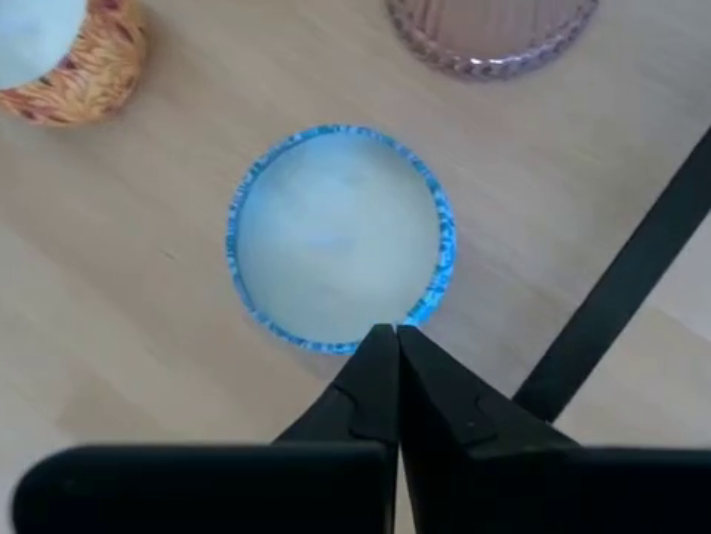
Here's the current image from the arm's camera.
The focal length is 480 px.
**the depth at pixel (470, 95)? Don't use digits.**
sixteen centimetres

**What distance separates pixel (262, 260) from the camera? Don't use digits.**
thirteen centimetres

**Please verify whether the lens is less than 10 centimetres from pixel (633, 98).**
no

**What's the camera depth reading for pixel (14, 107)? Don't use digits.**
fifteen centimetres

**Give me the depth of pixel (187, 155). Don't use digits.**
seventeen centimetres

